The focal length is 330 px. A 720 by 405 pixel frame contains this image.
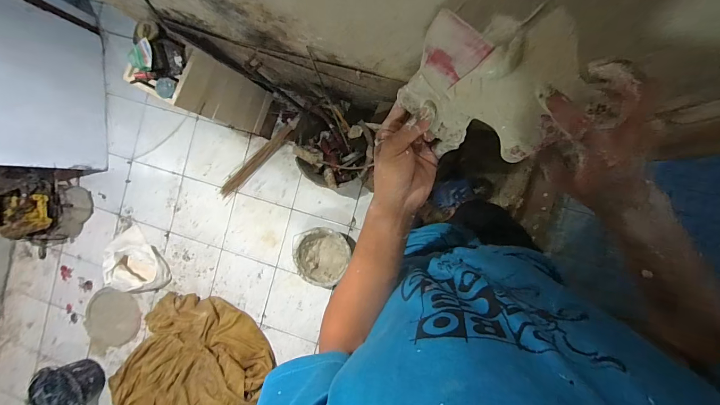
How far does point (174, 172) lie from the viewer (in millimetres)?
1659

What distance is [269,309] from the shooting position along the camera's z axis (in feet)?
5.317

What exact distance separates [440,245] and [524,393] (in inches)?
12.99

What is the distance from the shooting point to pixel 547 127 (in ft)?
1.055

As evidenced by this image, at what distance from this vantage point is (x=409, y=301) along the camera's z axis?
399mm

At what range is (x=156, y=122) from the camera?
1.637 metres

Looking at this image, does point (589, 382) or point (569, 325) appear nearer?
point (589, 382)

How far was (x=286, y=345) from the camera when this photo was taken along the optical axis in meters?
1.601

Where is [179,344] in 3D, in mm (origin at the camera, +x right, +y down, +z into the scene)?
(-923, 727, 1669)

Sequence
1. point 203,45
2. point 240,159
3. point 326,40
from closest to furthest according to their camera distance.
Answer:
point 326,40 < point 203,45 < point 240,159

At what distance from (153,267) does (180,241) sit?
0.563 ft

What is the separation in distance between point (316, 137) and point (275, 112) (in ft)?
0.937

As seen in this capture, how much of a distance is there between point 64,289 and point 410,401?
7.552ft

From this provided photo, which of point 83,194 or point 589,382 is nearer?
point 589,382

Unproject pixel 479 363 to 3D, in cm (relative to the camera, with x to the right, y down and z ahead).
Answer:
(9.4, 12.7, 25.7)

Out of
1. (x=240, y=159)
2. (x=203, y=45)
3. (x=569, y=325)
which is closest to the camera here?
(x=569, y=325)

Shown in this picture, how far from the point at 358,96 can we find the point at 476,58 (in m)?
0.889

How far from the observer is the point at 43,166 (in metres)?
1.465

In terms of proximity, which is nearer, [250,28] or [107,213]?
[250,28]

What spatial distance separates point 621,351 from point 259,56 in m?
1.132

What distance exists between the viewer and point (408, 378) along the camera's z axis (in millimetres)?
268

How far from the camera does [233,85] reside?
128.0 centimetres

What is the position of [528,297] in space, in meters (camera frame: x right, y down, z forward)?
(0.177, 0.100, 0.342)
